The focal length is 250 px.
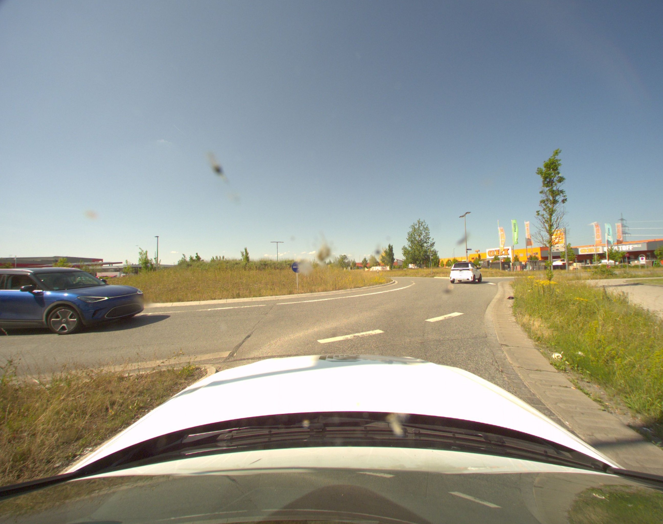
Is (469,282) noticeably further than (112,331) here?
Yes

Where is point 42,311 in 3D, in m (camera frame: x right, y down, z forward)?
(-6.97, 1.20, 5.88)

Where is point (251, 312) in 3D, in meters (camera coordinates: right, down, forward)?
(-2.70, 1.63, 7.90)

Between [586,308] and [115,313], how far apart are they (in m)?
12.5

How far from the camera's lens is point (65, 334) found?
237 inches

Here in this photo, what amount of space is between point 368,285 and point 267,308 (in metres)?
7.78

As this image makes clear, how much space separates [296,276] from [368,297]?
690cm

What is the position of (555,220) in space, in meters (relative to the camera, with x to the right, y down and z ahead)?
(10.21, -1.84, 11.55)

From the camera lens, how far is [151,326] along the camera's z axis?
653cm

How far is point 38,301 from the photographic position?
19.3ft

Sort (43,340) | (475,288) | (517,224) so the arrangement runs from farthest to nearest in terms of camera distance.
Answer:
(517,224) → (475,288) → (43,340)

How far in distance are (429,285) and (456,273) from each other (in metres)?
2.18

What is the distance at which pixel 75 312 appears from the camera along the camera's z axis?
19.6 feet

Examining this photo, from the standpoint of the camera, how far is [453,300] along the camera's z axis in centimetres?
904

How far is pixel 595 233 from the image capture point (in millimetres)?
51271

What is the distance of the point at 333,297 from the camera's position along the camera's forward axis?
1086 cm

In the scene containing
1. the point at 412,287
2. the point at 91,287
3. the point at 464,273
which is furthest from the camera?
the point at 464,273

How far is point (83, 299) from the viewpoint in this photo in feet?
20.5

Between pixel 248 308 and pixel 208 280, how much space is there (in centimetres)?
667

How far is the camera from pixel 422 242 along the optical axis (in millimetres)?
52217

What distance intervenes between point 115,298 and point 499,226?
5177cm

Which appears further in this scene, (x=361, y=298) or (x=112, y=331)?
(x=361, y=298)

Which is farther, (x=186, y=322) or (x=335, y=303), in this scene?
(x=335, y=303)
